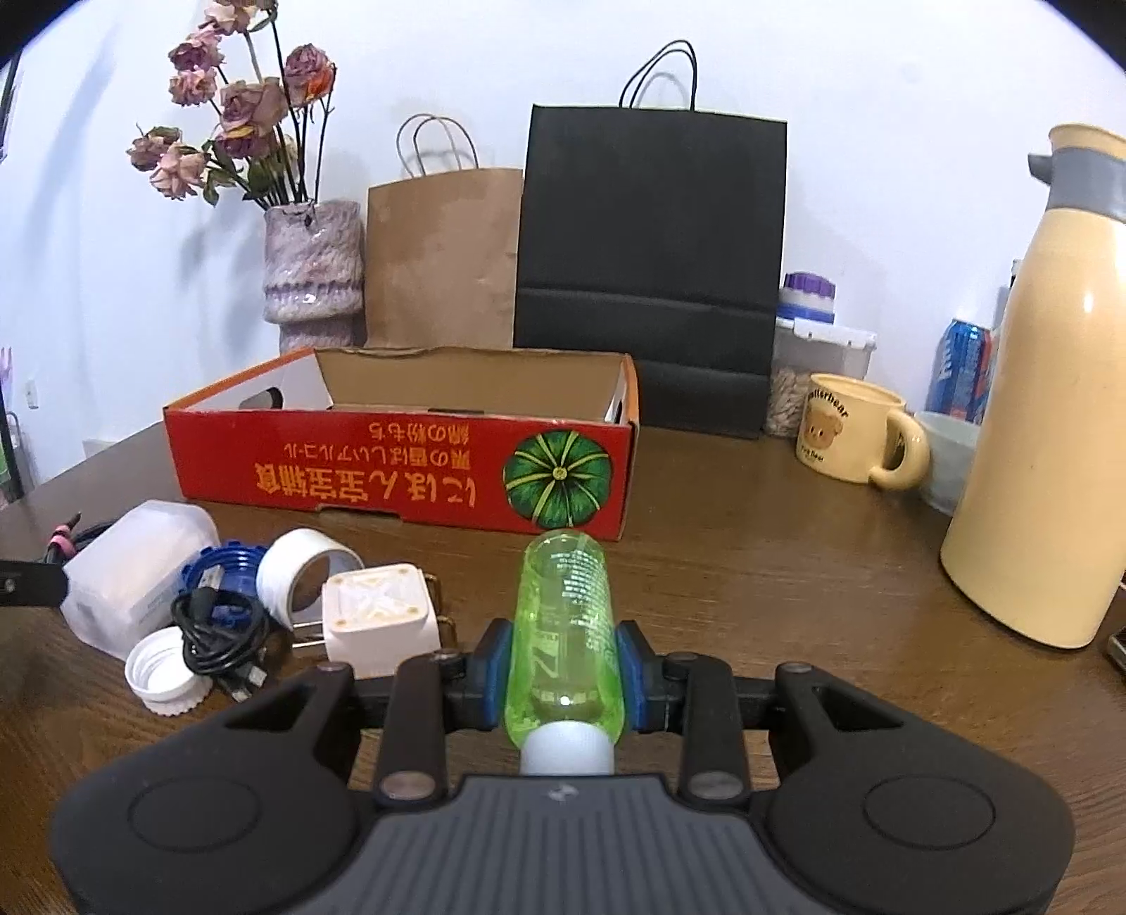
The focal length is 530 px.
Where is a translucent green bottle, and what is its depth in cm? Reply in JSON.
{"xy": [564, 675], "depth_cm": 11.2}
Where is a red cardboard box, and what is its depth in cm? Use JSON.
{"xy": [490, 440], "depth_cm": 27.3}
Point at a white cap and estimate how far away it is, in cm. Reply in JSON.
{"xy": [561, 748], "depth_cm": 9.4}
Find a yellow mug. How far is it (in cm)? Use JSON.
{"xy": [854, 424], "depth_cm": 38.5}
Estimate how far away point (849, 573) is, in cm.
27.7
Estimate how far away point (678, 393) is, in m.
0.486
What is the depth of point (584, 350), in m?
0.490
